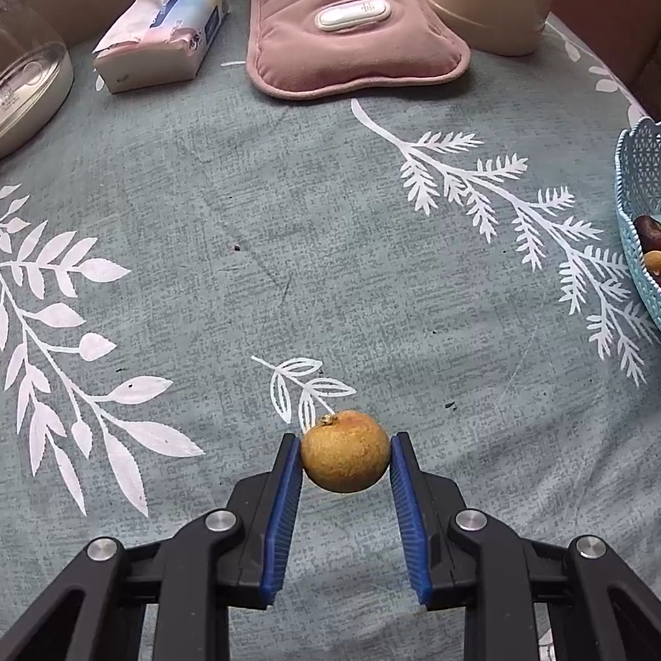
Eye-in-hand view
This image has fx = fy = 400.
### After trading the spots of the tissue pack and the small yellow-brown fruit at (344, 450), which way would the tissue pack have moved in the picture, left or right?
right

### If the items were numbered upward starting from the bottom of the picture, which of the small yellow-brown fruit at (344, 450) or the tissue pack gets the larger number?
the tissue pack

### If this photo were flipped left-to-right, on which side would the tissue pack appear, right or left?
right

### If the two were slid sideways, each keeping its distance from the camera, until they overlapped in the picture, which of the small yellow-brown fruit at (344, 450) or the tissue pack would be partly hidden?
the tissue pack

### If the small yellow-brown fruit at (344, 450) and the tissue pack swapped places, would the small yellow-brown fruit at (344, 450) end up farther from the camera than it is now?
yes

### If the picture were flipped upside down, would the tissue pack be above the small yellow-brown fruit at (344, 450)?
no

